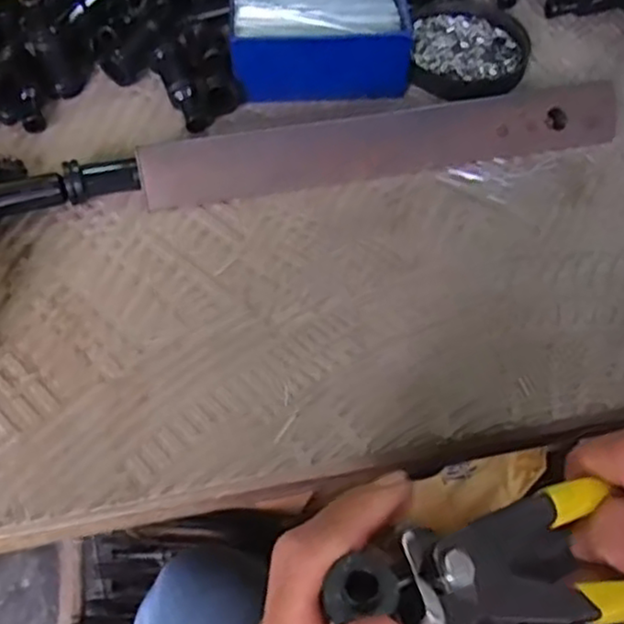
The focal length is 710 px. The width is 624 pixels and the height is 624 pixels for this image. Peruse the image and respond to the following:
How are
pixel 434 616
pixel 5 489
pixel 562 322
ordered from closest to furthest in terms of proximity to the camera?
pixel 434 616, pixel 5 489, pixel 562 322

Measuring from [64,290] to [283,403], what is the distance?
5.27 inches

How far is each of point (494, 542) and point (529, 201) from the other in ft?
0.85

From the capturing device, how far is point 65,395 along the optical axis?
34.5 centimetres

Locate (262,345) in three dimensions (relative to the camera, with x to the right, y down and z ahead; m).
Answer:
(-0.025, 0.017, 0.359)

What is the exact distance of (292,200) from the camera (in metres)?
0.41

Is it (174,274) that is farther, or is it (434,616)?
(174,274)

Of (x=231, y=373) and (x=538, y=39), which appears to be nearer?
(x=231, y=373)

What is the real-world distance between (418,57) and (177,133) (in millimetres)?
169

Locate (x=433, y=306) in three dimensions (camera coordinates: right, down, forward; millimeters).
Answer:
(64, -3, 373)

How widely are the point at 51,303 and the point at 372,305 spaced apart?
16.7 centimetres

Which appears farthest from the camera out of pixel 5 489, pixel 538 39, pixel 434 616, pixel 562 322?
pixel 538 39

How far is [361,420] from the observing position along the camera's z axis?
0.34 m

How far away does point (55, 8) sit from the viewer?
1.495 feet

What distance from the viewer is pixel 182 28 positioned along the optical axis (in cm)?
48.0

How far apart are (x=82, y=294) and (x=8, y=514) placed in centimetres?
11.7

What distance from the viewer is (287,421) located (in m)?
0.34

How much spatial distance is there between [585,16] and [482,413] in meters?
0.33

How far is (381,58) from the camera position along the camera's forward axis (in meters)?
0.44

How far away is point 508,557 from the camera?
0.21 metres

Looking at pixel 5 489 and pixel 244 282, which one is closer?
pixel 5 489

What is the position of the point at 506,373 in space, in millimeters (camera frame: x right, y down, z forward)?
(95, 30, 349)

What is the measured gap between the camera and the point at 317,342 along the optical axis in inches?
14.15
